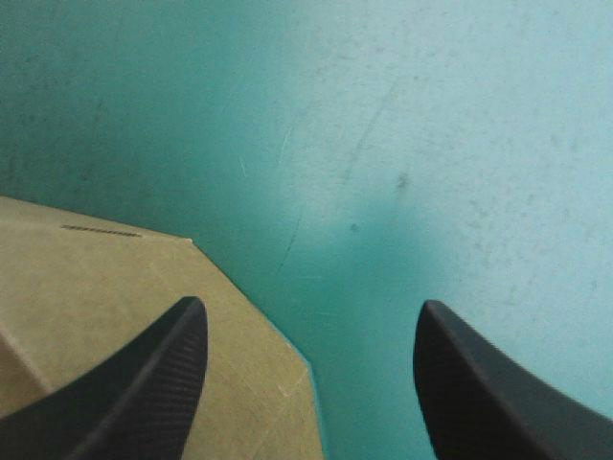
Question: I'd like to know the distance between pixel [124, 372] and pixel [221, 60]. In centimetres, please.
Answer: 23.4cm

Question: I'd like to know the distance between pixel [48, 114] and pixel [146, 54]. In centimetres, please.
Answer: 7.6cm

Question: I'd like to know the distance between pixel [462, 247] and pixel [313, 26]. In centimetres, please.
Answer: 15.2cm

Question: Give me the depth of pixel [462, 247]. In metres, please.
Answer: 0.263m

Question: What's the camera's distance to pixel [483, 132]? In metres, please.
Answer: 0.260m

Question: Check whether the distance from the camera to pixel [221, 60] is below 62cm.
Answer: yes

